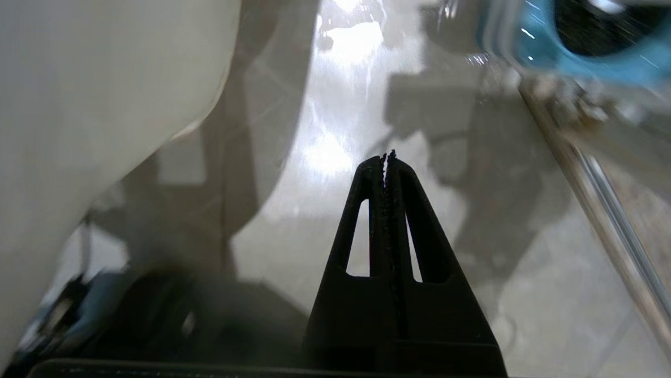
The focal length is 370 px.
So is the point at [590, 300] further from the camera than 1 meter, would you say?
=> Nope.
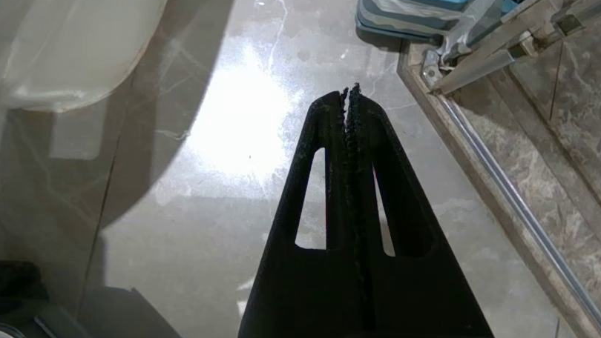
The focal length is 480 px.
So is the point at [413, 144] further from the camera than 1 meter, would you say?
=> Nope.
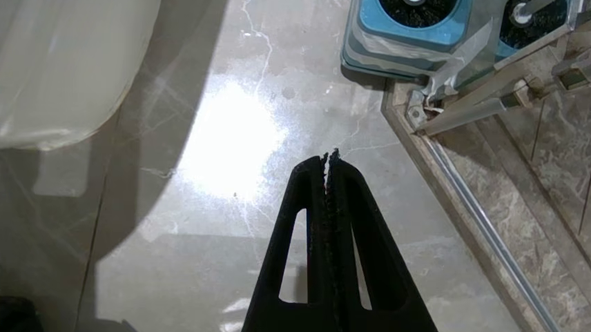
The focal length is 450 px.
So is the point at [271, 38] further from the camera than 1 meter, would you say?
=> Nope.
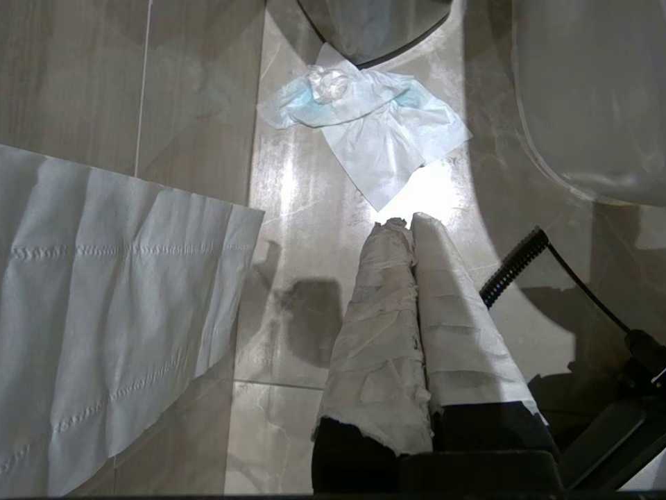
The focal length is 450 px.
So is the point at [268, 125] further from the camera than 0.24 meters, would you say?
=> Yep.
